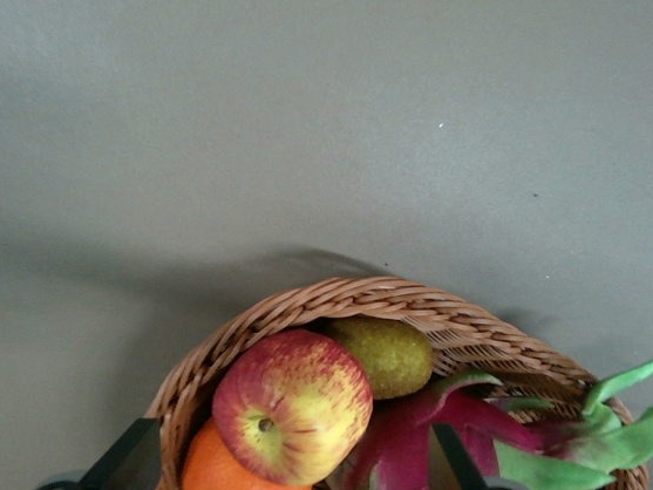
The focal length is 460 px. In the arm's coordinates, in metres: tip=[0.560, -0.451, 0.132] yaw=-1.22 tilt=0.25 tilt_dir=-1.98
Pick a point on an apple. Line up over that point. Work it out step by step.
Apple: pixel (292, 400)
Where the gripper would land: (287, 410)
Offset right in the picture ~ 0.002 m
Offset up in the picture ~ 0.003 m
Picture right, in the arm's axes = (cos(yaw), sin(yaw)) = (cos(-1.22), sin(-1.22)) = (0.344, -0.939)
Picture up, in the arm's axes = (-sin(yaw), cos(yaw)) = (0.939, 0.344)
Move = offset right * picture right + offset up * picture up = 0.002 * (0.344, -0.939) + 0.003 * (0.939, 0.344) = (0.004, -0.001) m
Target = tip + move = (0.560, -0.451) + (0.004, -0.001) = (0.564, -0.452) m
Length of the move = sqrt(0.004**2 + (-0.001)**2) = 0.004 m
Lined up already (within 0.02 m)? 0.004 < 0.02, so yes
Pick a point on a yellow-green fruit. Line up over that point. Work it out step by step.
Yellow-green fruit: pixel (394, 353)
Where the gripper would land: (287, 410)
Offset right in the picture ~ 0.062 m
Offset up in the picture ~ -0.001 m
Picture right, in the arm's axes = (cos(yaw), sin(yaw)) = (cos(-1.22), sin(-1.22)) = (0.344, -0.939)
Picture up, in the arm's axes = (-sin(yaw), cos(yaw)) = (0.939, 0.344)
Move = offset right * picture right + offset up * picture up = 0.062 * (0.344, -0.939) + (-0.001) * (0.939, 0.344) = (0.020, -0.059) m
Target = tip + move = (0.560, -0.451) + (0.020, -0.059) = (0.580, -0.510) m
Length of the move = sqrt(0.020**2 + (-0.059)**2) = 0.062 m
Lined up already (within 0.02 m)? 0.062 >= 0.02, so no
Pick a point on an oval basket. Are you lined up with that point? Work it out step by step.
Oval basket: pixel (467, 337)
Where the gripper would land: (287, 410)
Offset right in the picture ~ 0.111 m
Offset up in the picture ~ -0.002 m
Picture right, in the arm's axes = (cos(yaw), sin(yaw)) = (cos(-1.22), sin(-1.22)) = (0.344, -0.939)
Picture up, in the arm's axes = (-sin(yaw), cos(yaw)) = (0.939, 0.344)
Move = offset right * picture right + offset up * picture up = 0.111 * (0.344, -0.939) + (-0.002) * (0.939, 0.344) = (0.036, -0.105) m
Target = tip + move = (0.560, -0.451) + (0.036, -0.105) = (0.596, -0.556) m
Length of the move = sqrt(0.036**2 + (-0.105)**2) = 0.111 m
Lined up (within 0.02 m)? 0.111 >= 0.02, so no
